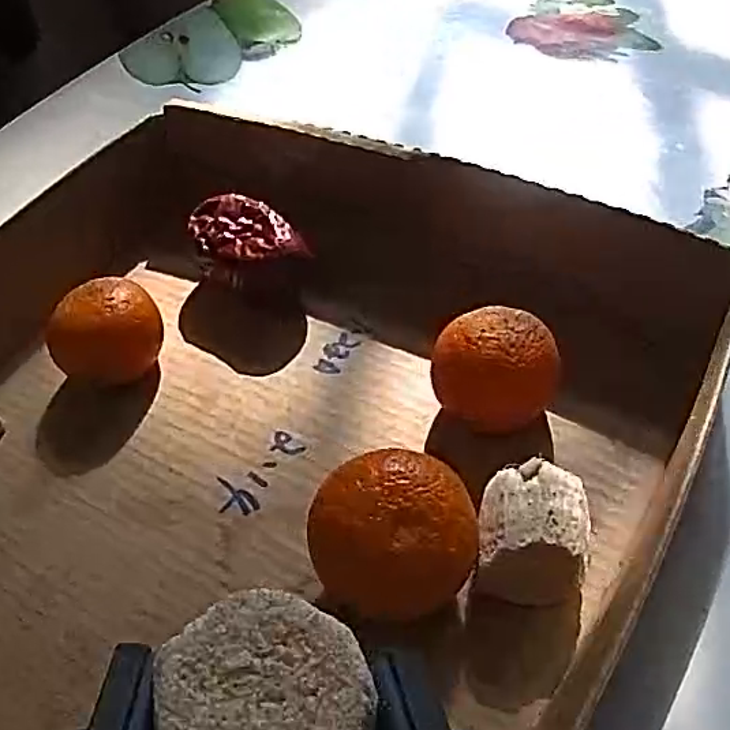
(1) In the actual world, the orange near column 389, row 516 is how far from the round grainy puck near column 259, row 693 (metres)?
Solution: 0.068 metres.
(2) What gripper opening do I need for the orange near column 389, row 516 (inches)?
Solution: 1.4 inches.
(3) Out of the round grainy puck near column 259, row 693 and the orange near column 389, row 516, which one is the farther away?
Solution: The orange.
